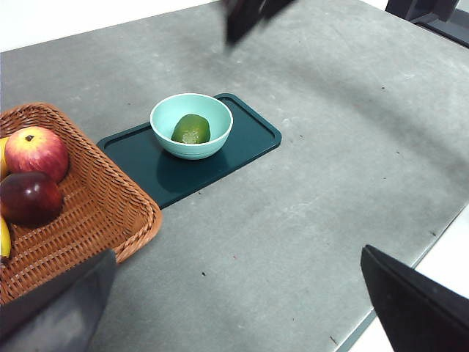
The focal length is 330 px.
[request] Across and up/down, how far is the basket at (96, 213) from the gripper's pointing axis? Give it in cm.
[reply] left by 18.5 cm, down by 12.3 cm
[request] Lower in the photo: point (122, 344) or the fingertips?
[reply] point (122, 344)
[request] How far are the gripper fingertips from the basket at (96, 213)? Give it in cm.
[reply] approx. 35.8 cm
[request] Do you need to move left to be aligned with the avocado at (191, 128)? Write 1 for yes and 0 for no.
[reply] 1
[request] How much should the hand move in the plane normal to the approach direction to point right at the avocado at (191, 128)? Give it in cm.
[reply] left by 7.4 cm, down by 3.8 cm
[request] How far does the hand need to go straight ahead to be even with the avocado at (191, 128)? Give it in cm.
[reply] approx. 39.2 cm
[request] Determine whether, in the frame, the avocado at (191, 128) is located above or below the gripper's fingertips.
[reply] above
